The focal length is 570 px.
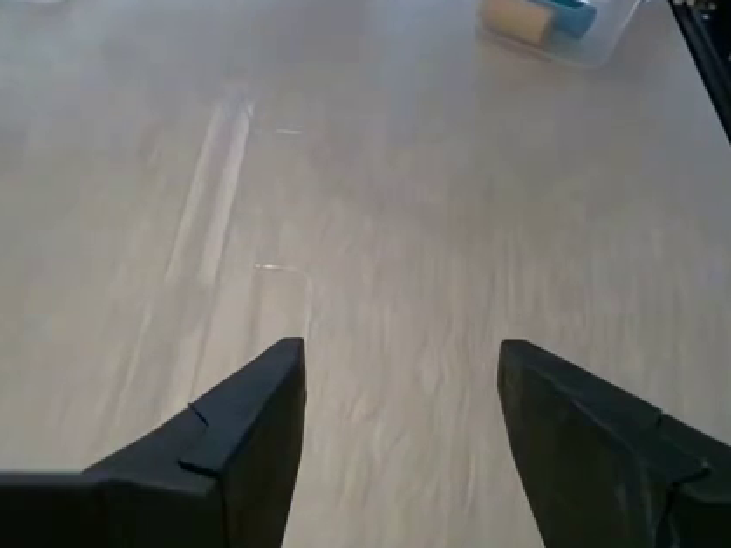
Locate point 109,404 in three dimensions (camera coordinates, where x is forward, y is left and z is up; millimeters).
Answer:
(302, 141, -71)

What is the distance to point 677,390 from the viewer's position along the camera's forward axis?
335 mm

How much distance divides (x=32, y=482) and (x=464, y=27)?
1.859 ft

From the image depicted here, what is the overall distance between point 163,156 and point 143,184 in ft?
0.10

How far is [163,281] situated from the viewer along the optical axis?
349mm

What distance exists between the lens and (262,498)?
0.08 metres

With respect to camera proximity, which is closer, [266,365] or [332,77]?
[266,365]

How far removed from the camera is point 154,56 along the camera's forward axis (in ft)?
1.57

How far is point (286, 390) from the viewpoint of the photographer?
8.6 centimetres

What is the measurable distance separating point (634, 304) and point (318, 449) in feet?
0.72

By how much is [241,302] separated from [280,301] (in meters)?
0.02

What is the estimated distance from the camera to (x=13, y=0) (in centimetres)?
51.0

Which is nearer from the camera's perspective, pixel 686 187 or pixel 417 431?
pixel 417 431

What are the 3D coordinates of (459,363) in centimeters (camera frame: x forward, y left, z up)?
(33.3, -5.4, -5.2)

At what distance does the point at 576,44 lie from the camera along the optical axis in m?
0.53

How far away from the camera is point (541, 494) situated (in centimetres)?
8.9

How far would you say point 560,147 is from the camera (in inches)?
17.60

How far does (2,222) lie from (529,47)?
455mm

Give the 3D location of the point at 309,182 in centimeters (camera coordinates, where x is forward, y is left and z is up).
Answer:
(40.6, 4.1, 6.6)

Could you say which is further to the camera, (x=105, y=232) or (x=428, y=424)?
(x=105, y=232)

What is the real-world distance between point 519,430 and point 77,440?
0.27 m

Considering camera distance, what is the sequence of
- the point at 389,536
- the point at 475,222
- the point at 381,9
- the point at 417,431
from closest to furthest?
the point at 389,536
the point at 417,431
the point at 475,222
the point at 381,9

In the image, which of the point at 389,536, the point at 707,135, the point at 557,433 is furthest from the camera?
the point at 707,135
